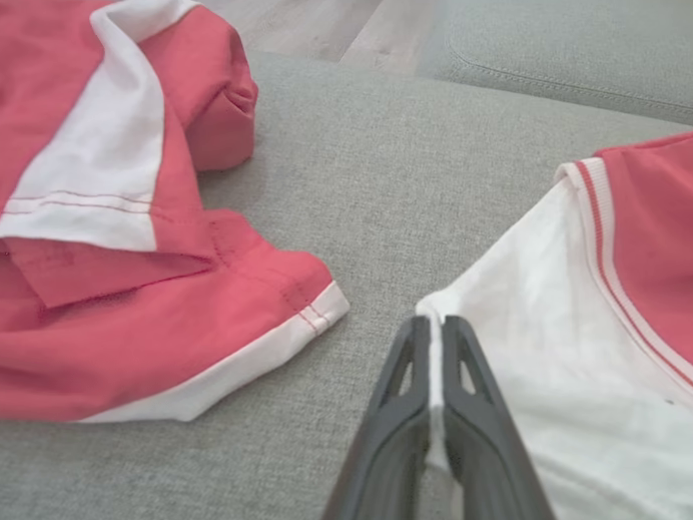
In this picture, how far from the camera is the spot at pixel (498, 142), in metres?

0.275

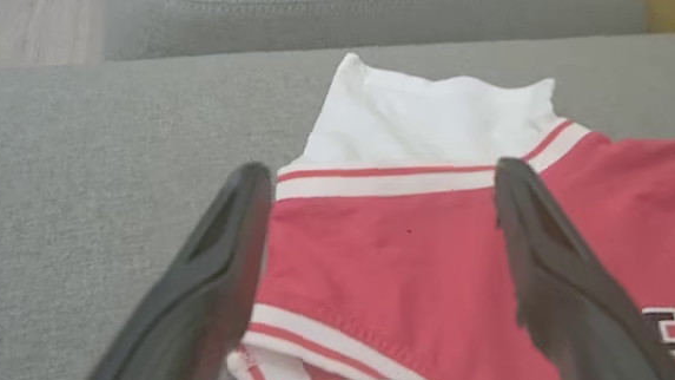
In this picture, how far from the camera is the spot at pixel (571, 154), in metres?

0.277

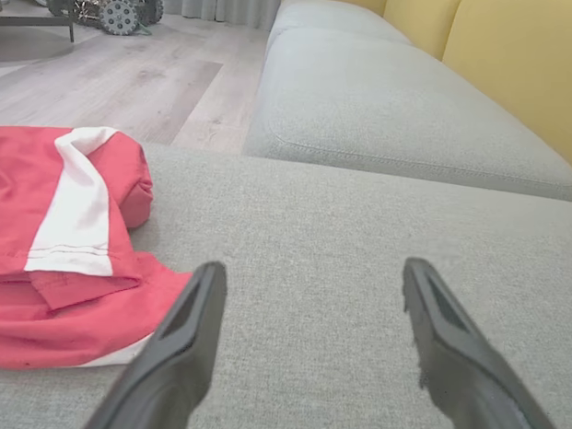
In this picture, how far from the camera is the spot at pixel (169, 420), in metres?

0.073

